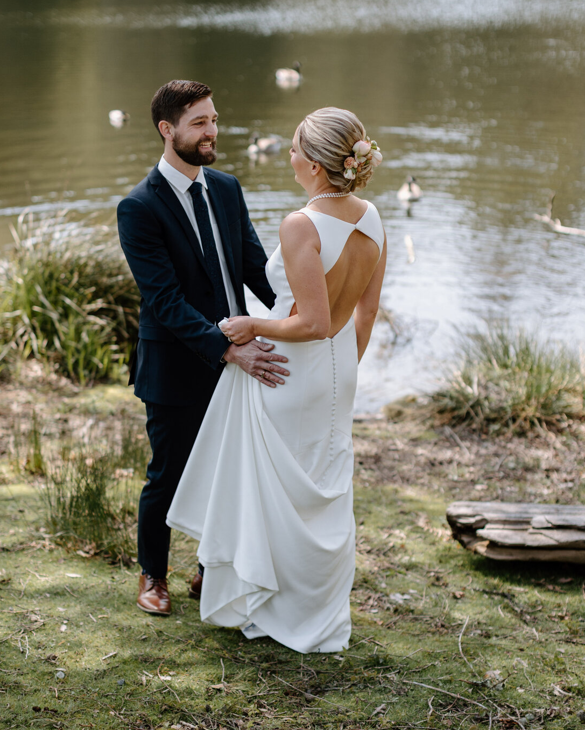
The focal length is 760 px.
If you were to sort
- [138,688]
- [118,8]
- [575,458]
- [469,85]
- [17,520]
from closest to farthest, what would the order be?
[138,688] < [17,520] < [575,458] < [469,85] < [118,8]

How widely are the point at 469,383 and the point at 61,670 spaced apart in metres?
4.05

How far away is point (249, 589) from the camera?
10.8 feet

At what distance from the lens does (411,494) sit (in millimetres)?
5033

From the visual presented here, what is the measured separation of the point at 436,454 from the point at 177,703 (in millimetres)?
3197

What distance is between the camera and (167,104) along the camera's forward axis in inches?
125

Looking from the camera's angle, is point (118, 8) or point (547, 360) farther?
point (118, 8)

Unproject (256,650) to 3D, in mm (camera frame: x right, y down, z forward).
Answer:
(-156, 1258, 3351)

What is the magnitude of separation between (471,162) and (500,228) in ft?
12.0

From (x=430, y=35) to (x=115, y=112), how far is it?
55.6 ft

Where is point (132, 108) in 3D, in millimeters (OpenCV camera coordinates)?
(-3626, -5809, 17270)

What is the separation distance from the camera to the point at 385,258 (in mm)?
3373

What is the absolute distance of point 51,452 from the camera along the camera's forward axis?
4.90 metres

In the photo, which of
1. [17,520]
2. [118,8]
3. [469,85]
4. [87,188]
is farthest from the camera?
[118,8]

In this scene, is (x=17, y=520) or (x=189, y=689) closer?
(x=189, y=689)

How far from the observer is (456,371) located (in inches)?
261

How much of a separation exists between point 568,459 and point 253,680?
3.17 meters

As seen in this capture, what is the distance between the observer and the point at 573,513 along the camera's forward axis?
4.01 meters

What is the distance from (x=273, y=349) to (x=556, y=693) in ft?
5.90

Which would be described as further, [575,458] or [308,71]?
[308,71]

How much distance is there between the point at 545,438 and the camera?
5665 millimetres

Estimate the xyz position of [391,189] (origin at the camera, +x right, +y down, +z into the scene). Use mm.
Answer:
(1688, -2994, 13047)

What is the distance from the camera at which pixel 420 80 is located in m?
21.6
